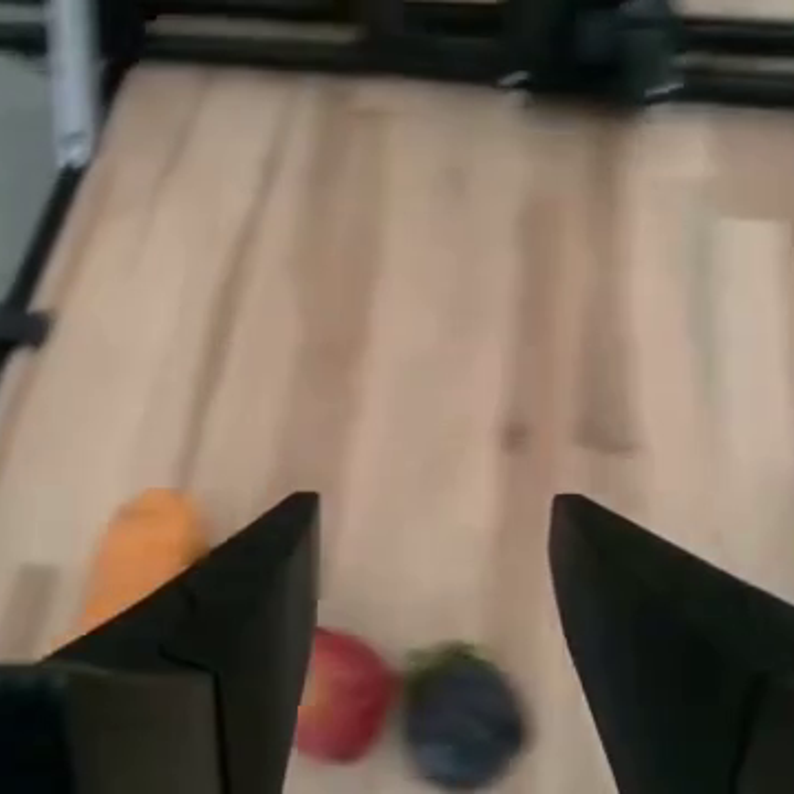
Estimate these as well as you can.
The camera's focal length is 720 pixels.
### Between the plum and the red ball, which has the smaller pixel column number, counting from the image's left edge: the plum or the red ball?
The red ball.

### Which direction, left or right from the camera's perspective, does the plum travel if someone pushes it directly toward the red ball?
Left.

